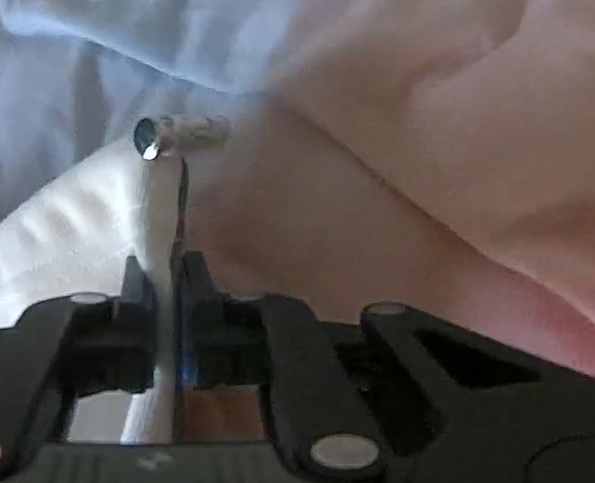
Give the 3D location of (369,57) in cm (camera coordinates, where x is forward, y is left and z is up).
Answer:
(16.3, -2.0, 4.7)

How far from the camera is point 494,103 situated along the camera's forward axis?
0.142 metres

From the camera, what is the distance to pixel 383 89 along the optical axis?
6.27 inches

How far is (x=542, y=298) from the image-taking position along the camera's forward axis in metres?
0.126

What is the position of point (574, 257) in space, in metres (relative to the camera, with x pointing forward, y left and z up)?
(0.125, -0.057, -0.005)

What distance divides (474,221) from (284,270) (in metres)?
0.049

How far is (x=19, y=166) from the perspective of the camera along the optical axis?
0.732ft

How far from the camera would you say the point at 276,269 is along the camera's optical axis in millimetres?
163

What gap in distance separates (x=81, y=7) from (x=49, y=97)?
0.122ft

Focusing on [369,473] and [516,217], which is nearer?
[369,473]

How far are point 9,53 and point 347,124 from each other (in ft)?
0.542

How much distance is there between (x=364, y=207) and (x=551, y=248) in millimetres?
47

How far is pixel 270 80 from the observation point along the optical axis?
0.179 metres

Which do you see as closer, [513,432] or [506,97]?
[513,432]

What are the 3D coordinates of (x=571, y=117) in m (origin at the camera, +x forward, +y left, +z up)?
(0.132, -0.061, 0.024)

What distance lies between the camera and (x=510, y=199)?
136mm

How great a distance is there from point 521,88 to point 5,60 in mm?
208

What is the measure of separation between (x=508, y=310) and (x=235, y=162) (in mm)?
86

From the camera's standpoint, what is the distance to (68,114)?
0.218 meters

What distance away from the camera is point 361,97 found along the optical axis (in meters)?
0.162
